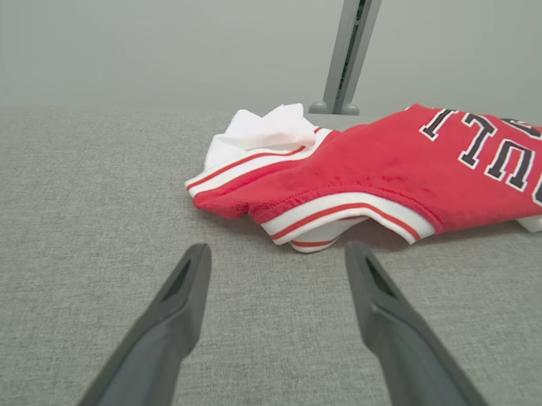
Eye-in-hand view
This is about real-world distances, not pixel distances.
Point (x=144, y=116) and point (x=309, y=382) are eleven inches apart.
In the comparison between point (x=399, y=364) and point (x=458, y=99), the closer to the camera is point (x=399, y=364).
Measured from the camera, point (x=112, y=213) is nine inches away.
Measured from the camera, point (x=403, y=174) is eight inches away.
The camera's distance to point (x=250, y=49) is greater than its distance to point (x=144, y=116) by eleven inches.
